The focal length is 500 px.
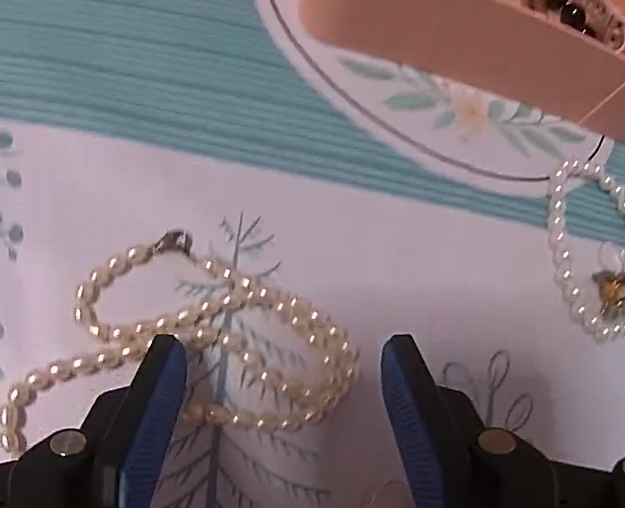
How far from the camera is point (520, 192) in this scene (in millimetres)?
184

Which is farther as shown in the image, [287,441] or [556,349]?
[556,349]

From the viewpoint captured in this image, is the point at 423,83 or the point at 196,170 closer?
the point at 196,170

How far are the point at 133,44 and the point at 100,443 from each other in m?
0.138

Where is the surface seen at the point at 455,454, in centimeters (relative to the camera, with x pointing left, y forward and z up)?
(-2.4, 7.6, -3.3)

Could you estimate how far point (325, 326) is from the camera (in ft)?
0.474

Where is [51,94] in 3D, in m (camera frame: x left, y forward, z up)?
(0.086, 0.144, 0.052)

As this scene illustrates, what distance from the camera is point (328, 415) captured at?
137mm

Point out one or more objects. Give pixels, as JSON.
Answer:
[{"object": "long pearl necklace", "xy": [210, 334]}]

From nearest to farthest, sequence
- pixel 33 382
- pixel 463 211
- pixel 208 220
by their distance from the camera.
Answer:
pixel 33 382, pixel 208 220, pixel 463 211

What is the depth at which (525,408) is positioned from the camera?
0.504 ft

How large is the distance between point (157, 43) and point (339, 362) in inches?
4.91

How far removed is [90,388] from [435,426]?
0.088 m

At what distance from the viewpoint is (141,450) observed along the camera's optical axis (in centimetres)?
7.9

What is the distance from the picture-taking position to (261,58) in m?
0.171

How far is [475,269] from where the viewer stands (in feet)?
0.545

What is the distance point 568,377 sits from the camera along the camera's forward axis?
16.3 cm

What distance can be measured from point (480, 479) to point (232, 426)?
7.5cm
